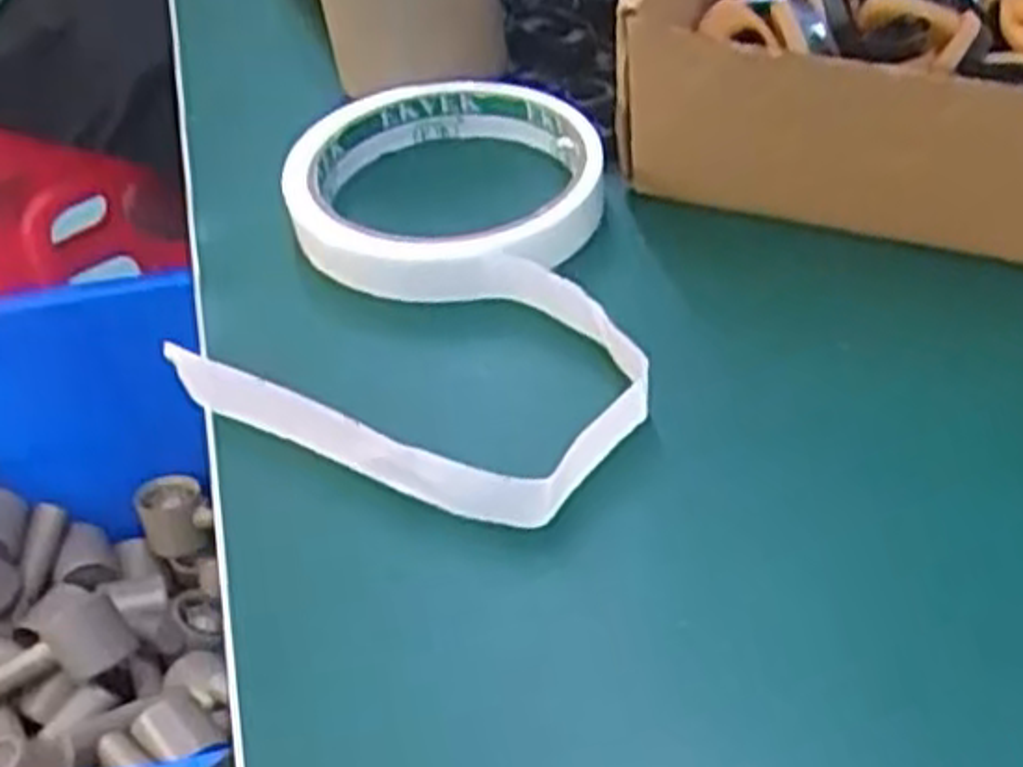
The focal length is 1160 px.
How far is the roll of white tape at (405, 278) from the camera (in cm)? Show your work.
Endpoints: (165, 352), (645, 355)
True span ≈ 13.3 cm
Span in the image = √((645 − 165)² + (355 − 352)²) = 480 px
Depth = focal length × true span ÷ span in the image = 1160 × 13.3 ÷ 480 = 32.1 cm
